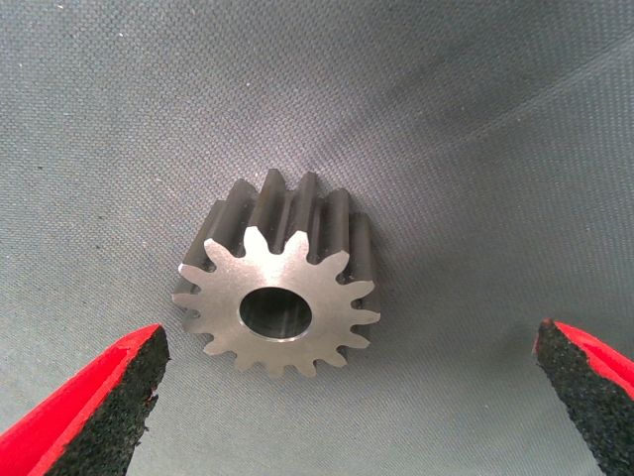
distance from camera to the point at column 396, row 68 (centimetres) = 7
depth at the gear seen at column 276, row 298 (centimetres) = 9
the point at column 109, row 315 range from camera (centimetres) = 11
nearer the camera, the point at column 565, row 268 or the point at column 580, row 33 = point at column 580, row 33
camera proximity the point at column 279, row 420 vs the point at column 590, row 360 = point at column 590, row 360
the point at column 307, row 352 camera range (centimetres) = 8
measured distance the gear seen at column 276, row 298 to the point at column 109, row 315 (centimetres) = 6
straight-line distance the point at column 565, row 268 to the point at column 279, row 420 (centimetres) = 11
